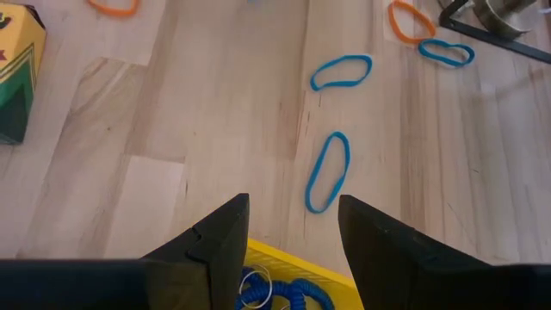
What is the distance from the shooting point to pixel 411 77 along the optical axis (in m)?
0.314

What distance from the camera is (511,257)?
287 mm

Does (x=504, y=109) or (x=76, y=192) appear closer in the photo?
(x=76, y=192)

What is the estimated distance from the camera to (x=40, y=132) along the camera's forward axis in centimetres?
20.5

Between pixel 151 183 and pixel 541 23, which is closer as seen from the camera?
pixel 151 183

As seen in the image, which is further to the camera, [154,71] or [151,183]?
[154,71]

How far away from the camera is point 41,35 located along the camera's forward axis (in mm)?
216

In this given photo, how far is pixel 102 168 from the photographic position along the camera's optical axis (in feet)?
0.687

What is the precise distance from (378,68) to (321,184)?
0.495 feet

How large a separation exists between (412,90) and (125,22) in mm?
297

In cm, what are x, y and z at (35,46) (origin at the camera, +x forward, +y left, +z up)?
(21.0, 18.1, 8.3)

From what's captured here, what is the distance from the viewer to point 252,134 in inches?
9.72

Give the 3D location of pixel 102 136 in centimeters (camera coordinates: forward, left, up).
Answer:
(21.5, 13.3, 1.5)

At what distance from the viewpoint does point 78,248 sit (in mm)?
193

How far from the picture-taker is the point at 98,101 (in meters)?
0.221

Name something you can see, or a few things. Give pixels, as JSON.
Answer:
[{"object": "yellow tray", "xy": [284, 271]}]

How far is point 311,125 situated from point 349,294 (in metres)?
0.146

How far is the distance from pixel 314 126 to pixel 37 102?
0.740 ft
